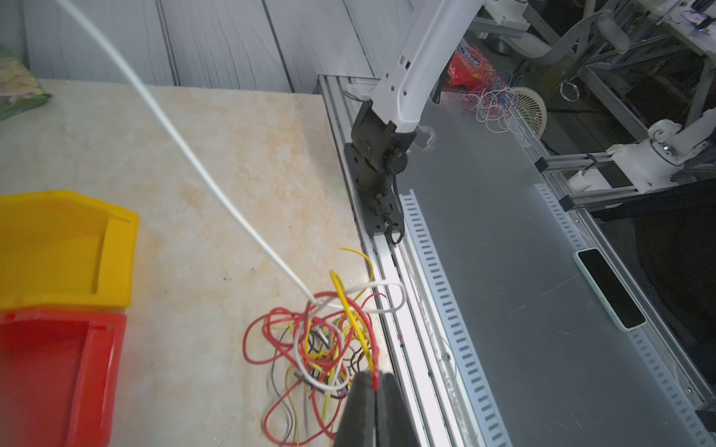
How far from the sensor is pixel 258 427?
0.933 ft

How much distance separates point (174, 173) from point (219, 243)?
141 mm

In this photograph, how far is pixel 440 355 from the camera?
0.367 metres

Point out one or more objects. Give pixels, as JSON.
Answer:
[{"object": "red cable", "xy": [374, 373]}, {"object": "white cable", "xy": [217, 190]}]

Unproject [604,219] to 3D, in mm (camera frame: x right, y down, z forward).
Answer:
(649, -47, 685)

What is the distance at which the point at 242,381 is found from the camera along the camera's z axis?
0.983ft

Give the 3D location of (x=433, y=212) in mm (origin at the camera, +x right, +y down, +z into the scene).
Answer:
(129, -44, 486)

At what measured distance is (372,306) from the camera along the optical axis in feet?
1.240

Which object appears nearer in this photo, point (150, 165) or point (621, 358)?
point (150, 165)

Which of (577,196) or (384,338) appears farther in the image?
(577,196)

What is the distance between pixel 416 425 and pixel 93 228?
1.527 ft

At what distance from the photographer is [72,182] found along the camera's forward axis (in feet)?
1.163

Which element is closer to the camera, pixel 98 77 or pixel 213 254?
pixel 213 254

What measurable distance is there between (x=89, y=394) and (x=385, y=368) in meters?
0.307

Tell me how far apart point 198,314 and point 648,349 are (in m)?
0.761

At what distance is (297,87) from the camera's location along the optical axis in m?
0.595

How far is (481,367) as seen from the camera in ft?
1.227

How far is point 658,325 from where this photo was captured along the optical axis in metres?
0.497
